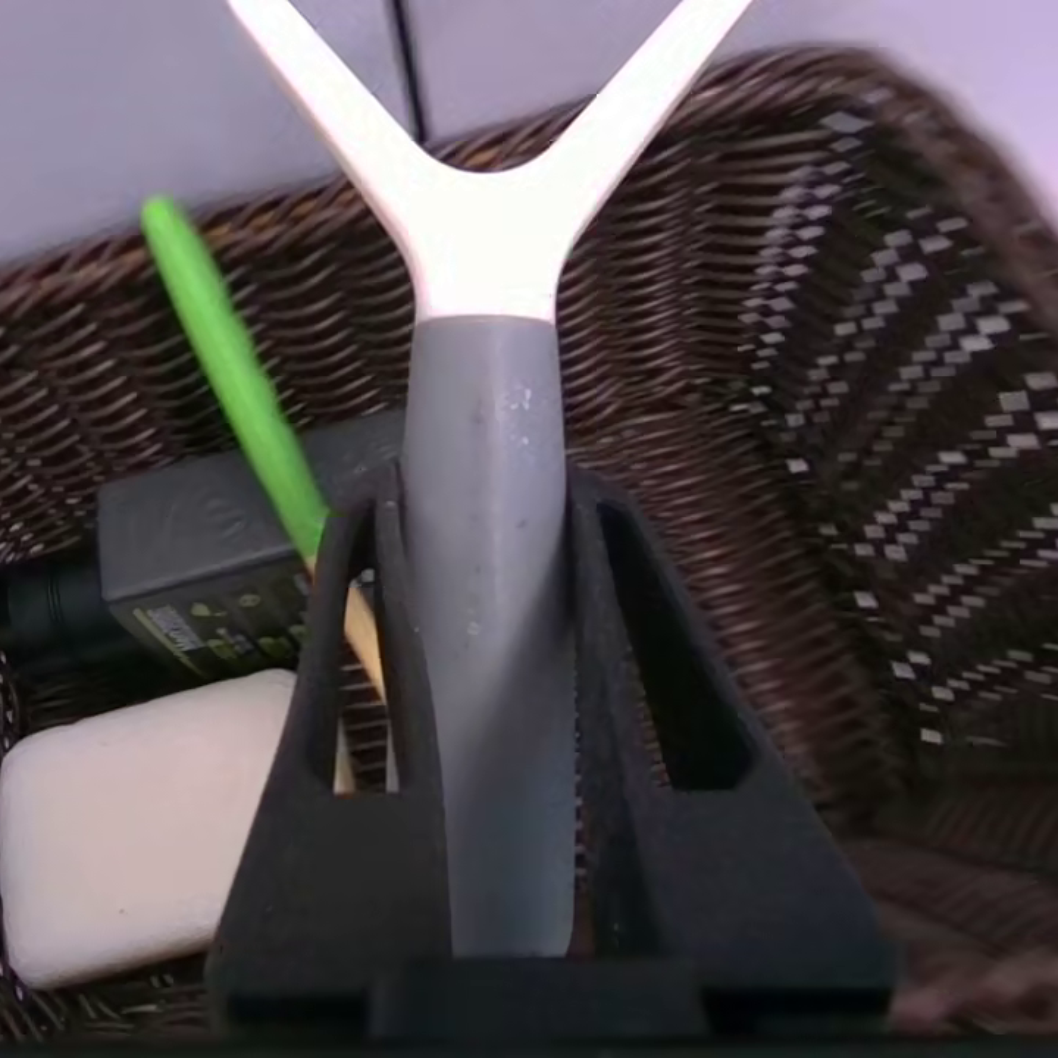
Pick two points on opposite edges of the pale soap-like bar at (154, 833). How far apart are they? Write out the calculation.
Actual size ≈ 6.4 cm
Endpoints: (122, 709), (186, 952)
Size in the image = √((186 - 122)² + (952 - 709)²) = 251 px
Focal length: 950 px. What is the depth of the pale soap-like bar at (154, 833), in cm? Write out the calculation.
Depth = focal length · actual size / size in the image = 950 · 6.4 / 251 = 24.2 cm
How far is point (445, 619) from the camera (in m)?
0.113
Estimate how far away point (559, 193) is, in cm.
12.3
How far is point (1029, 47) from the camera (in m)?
0.227
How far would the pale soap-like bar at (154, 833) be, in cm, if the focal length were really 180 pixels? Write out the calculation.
Depth = focal length · actual size / size in the image = 180 · 6.4 / 251 = 4.6 cm
